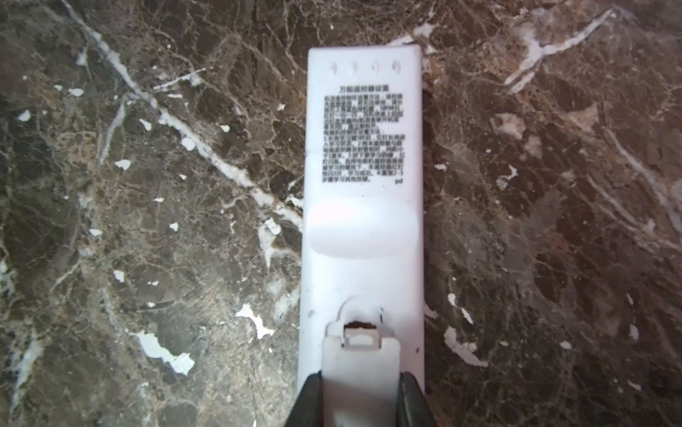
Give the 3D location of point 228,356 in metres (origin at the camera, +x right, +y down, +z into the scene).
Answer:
(-0.051, 0.061, 0.129)

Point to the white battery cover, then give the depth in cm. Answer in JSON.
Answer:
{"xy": [361, 406], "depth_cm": 8.9}

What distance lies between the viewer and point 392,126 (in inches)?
4.76

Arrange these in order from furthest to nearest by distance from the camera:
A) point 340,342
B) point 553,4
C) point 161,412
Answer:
point 553,4, point 161,412, point 340,342

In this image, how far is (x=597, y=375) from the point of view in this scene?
109mm

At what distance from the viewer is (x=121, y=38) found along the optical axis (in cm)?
17.8

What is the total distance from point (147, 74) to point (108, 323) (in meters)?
0.13

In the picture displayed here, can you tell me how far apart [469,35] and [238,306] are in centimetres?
17.5

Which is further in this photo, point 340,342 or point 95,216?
point 95,216

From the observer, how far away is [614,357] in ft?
0.36

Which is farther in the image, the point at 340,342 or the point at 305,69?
the point at 305,69

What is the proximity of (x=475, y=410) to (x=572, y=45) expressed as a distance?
0.17 m

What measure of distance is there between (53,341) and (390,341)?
0.533ft

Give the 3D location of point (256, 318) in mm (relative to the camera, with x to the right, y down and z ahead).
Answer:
(-39, 46, 131)

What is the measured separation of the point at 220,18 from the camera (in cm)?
17.3

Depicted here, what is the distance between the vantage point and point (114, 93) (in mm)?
170

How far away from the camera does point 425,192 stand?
135 mm

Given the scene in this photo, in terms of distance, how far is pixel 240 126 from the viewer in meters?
0.15
